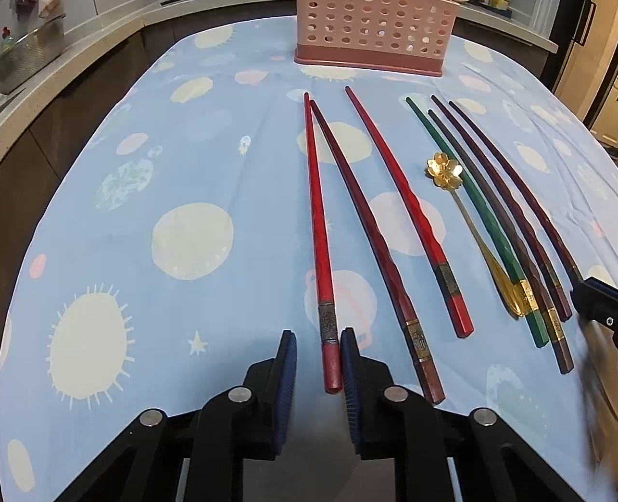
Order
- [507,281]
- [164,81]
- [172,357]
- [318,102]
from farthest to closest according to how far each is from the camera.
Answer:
[164,81] > [318,102] > [507,281] > [172,357]

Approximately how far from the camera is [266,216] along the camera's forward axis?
16.4cm

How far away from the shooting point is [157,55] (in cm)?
63.7

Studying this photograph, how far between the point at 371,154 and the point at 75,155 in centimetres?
54.0

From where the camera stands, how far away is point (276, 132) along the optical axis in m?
0.209

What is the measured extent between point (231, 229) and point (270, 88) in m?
0.172

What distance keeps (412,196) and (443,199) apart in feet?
0.077

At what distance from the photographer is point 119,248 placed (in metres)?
0.153

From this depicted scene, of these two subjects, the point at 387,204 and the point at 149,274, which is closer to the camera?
the point at 149,274

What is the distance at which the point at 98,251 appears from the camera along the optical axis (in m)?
0.152

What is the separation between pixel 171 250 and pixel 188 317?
4.2 cm

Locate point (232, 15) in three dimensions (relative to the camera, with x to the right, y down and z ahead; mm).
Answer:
(-210, -631, 587)

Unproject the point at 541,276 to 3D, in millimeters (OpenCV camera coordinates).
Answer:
(147, 15, 145)

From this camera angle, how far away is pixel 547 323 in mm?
126

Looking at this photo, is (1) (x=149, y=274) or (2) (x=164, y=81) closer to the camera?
(1) (x=149, y=274)

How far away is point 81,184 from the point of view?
0.189 meters

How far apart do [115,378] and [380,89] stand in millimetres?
313

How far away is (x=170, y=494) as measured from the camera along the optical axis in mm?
50

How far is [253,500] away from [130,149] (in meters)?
0.259

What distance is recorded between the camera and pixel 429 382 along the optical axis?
0.113 m

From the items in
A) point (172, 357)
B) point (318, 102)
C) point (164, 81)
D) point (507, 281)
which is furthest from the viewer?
point (164, 81)

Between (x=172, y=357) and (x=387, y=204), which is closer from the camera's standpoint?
(x=172, y=357)

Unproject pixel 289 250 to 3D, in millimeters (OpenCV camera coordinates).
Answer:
(-10, 0, 152)
